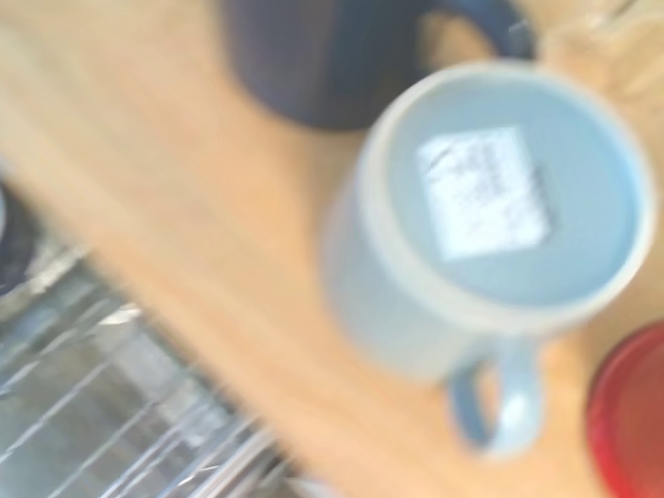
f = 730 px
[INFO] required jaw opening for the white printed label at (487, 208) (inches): 1.2
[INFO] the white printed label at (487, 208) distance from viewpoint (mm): 202
